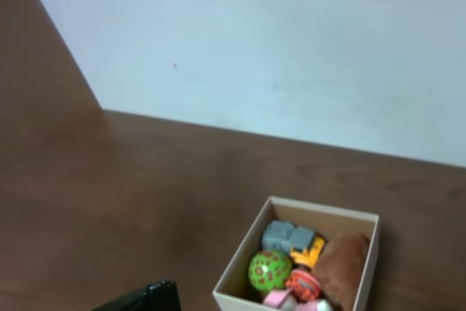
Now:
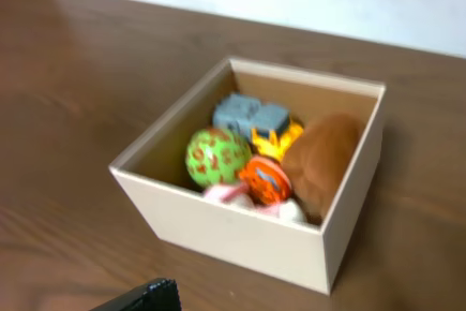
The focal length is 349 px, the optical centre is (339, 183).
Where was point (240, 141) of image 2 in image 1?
[284, 257]
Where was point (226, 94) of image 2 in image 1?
[269, 221]
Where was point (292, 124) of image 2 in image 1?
[317, 239]
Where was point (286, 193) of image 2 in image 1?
[318, 293]
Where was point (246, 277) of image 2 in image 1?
out of view
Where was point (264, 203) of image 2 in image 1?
[303, 300]
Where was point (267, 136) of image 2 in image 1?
[301, 251]
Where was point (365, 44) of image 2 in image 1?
[360, 154]
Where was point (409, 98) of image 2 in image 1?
[396, 201]
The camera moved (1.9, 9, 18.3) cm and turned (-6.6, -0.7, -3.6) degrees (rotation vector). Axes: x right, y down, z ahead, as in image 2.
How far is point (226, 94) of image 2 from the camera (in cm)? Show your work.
Same point in image 1: (269, 221)
Lens distortion: small
Corrected for the turn = (269, 221) rotated by (6.6, 0.7, 3.6) degrees = (273, 176)
Shift in y = 176 - 94 = 82 px
Pixels from centre = 176 - 183 = -7 px
Depth = (focal length · move down - pixels from centre · move ahead) / shift = (349 · 9 - (-7) · 18.3) / 82 = (3141 - (-128.1)) / 82 = 3269.1 / 82 = 39.9 cm
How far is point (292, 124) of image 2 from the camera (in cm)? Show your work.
Same point in image 1: (317, 239)
Lens distortion: small
Corrected for the turn = (317, 239) rotated by (6.6, 0.7, 3.6) degrees = (319, 197)
Shift in y = 197 - 124 = 73 px
Pixels from centre = 197 - 183 = 14 px
Depth = (focal length · move down - pixels from centre · move ahead) / shift = (349 · 9 - 14 · 18.3) / 73 = (3141 - 256.2) / 73 = 2884.8 / 73 = 39.5 cm
